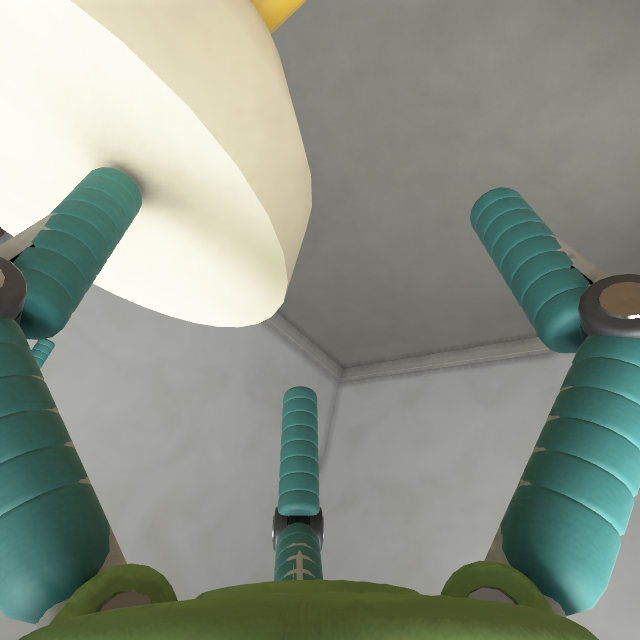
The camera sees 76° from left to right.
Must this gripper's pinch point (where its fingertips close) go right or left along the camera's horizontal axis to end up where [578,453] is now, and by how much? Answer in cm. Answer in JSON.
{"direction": "right", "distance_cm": 4.1}

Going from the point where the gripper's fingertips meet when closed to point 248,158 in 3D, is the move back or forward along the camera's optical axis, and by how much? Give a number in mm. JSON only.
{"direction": "back", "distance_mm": 39}

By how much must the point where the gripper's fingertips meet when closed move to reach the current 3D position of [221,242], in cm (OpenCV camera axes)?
(-2.3, -1.0, -1.3)

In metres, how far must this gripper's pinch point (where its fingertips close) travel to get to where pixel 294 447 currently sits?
0.059

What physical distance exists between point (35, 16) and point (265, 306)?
0.091m

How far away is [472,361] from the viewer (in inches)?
95.98

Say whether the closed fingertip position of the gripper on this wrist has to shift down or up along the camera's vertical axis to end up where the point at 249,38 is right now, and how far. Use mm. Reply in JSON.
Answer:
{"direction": "up", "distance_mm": 54}

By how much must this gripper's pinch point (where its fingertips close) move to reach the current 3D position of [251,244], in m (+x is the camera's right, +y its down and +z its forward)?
(-0.014, -0.009, -0.018)

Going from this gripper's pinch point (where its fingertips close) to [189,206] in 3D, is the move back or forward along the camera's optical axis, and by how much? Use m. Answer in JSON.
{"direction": "back", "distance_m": 0.023}

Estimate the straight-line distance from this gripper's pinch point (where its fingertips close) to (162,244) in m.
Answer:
0.047

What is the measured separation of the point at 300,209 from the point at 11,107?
0.241 ft

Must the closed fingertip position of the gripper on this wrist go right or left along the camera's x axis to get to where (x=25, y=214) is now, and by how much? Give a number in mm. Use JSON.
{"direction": "left", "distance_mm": 103}

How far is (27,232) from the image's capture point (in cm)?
7.7

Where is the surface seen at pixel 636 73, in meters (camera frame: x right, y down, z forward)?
(0.914, -0.712, 1.184)

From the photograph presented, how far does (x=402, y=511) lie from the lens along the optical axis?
2.216 meters

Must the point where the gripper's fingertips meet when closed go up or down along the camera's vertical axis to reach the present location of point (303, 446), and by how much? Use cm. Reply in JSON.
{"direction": "down", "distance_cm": 5.6}

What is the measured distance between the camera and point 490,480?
6.672 ft

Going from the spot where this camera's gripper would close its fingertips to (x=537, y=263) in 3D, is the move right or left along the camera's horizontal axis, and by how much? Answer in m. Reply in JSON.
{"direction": "right", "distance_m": 0.049}

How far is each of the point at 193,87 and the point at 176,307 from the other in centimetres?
11.1

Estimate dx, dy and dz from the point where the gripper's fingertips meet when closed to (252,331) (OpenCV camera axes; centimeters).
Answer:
(-40.7, 8.2, 236.6)
